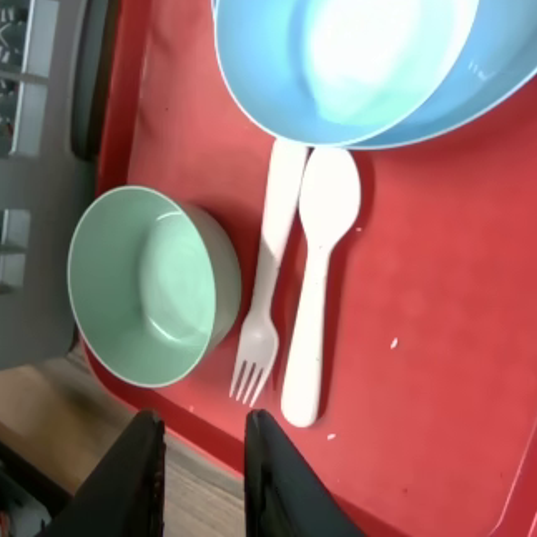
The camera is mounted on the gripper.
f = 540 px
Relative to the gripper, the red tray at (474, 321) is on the right.
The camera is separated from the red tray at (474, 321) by 25 centimeters.
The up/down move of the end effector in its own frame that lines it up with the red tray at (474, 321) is 7 centimeters down.
